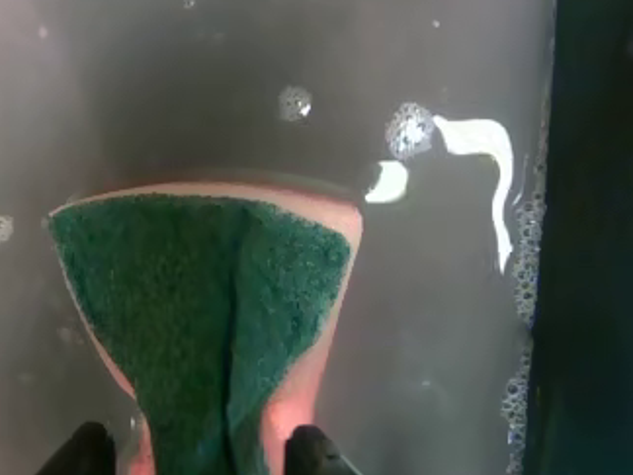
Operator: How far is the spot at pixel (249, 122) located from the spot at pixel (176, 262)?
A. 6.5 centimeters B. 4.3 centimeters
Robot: B.
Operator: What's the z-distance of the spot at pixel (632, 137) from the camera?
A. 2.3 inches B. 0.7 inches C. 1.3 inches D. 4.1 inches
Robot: D.
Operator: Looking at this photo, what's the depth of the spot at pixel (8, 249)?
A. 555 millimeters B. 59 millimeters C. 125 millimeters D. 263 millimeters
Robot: C.
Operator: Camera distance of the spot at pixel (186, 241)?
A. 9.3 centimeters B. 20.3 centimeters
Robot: A.
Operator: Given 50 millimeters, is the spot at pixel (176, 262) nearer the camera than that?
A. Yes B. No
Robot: B.
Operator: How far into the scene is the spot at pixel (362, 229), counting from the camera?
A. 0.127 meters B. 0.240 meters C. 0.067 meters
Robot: A.
